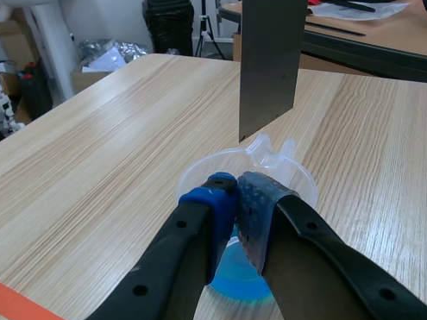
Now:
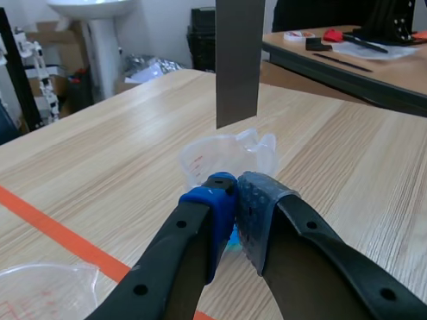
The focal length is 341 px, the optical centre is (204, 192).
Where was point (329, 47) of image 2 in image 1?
[309, 12]
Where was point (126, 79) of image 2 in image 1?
[83, 69]
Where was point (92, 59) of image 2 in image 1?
[42, 50]
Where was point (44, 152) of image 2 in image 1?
out of view
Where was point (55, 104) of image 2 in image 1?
[8, 105]
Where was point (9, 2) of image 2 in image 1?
out of view
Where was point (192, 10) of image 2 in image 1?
out of view
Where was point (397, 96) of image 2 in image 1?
[399, 61]
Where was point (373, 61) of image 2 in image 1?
[363, 23]
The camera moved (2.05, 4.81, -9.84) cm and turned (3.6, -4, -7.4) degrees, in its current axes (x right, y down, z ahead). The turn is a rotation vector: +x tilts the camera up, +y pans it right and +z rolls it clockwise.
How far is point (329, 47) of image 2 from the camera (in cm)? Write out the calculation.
In image 1: (309, 12)
Lens distortion: small
With the camera's turn undone = (309, 12) rotated by (-3.6, 4, 7.4) degrees = (353, 51)
Parallax in x = 353 - 329 = 24 px
Pixels from centre = 353 - 204 = 149 px
Depth = (focal length · move right - pixels from centre · move ahead) / parallax = (341 · 2.05 - 149 · (-9.84)) / 24 = (699.05 - (-1466.16)) / 24 = 2165.21 / 24 = 90.2 cm
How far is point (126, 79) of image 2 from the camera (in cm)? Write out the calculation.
In image 1: (83, 69)
Lens distortion: small
With the camera's turn undone = (83, 69) rotated by (-3.6, 4, 7.4) degrees = (126, 83)
Parallax in y = 83 - 79 = 4 px, too small to triangulate
Depth ≈ 238.7 cm
